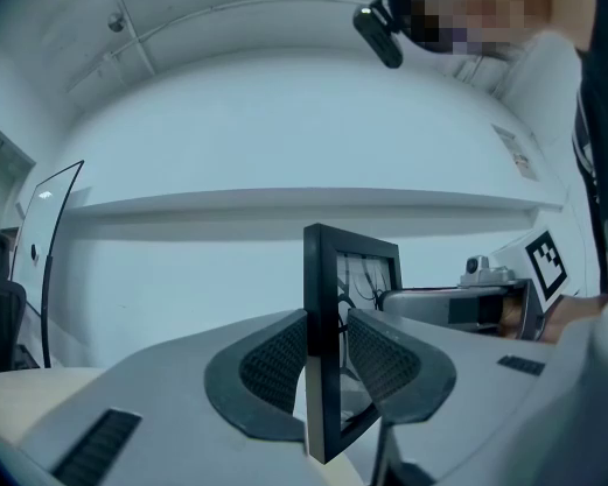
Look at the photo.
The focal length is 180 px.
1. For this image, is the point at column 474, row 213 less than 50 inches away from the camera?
Yes.
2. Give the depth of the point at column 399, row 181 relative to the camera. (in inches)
Approximately 23.5 inches.
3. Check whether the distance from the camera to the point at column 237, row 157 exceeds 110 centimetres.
No.
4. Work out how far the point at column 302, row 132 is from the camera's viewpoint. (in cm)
Approximately 68.7 centimetres.
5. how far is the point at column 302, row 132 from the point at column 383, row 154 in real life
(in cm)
Approximately 36.3 centimetres.
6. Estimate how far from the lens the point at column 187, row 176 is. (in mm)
Approximately 639 millimetres.
